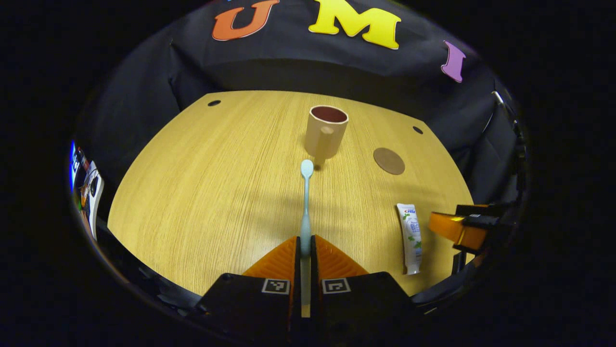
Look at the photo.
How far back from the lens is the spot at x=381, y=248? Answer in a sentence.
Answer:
From the viewpoint of this photo, the spot at x=381, y=248 is 20.4 centimeters away.
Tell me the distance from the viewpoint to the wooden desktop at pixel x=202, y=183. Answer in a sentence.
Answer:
The depth of the wooden desktop at pixel x=202, y=183 is 24.2 centimeters.
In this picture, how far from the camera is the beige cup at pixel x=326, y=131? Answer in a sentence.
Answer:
The depth of the beige cup at pixel x=326, y=131 is 22.6 centimeters.
